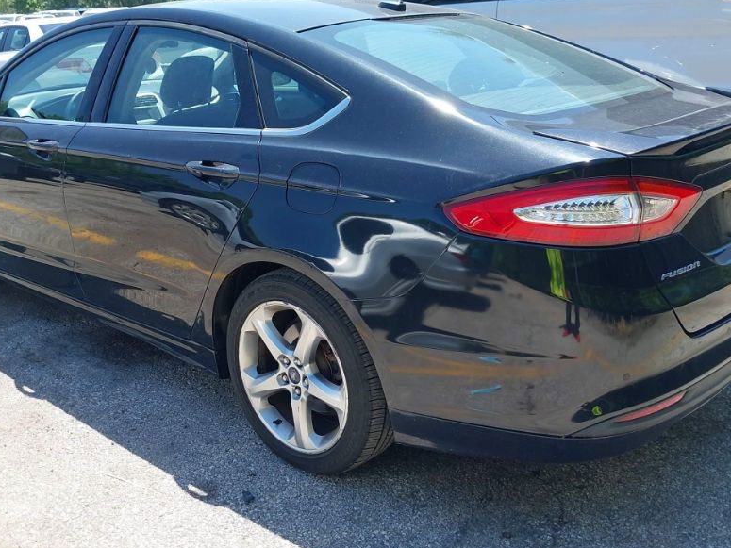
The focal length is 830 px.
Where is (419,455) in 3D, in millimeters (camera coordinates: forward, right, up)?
(3041, 194, -659)

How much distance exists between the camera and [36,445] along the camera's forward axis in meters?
3.20

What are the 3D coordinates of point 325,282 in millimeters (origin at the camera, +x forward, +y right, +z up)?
(2581, -124, -26)

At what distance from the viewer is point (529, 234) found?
2.23m

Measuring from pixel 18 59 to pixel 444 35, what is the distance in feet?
7.51

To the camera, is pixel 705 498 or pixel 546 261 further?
pixel 705 498

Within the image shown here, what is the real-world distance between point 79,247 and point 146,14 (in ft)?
3.47

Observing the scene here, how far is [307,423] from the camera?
2.88 metres

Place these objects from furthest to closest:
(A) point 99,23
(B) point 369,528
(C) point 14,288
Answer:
1. (C) point 14,288
2. (A) point 99,23
3. (B) point 369,528

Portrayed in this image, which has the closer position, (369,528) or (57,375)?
(369,528)

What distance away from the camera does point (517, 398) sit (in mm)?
2343

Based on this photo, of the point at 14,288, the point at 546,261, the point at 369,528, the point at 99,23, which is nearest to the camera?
the point at 546,261

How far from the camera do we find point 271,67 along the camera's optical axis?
2.93 m

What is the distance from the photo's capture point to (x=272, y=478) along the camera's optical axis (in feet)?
9.65

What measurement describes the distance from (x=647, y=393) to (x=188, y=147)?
5.89 ft

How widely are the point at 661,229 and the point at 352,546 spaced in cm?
131

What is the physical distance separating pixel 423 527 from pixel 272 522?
491 millimetres

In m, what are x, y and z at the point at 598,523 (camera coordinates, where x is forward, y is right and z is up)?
(2.62, 0.72, -0.77)

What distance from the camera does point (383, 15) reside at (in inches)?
130

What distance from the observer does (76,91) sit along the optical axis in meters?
3.73

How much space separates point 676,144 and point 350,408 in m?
1.25

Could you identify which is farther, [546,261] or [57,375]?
[57,375]

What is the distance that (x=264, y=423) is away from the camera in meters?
3.02
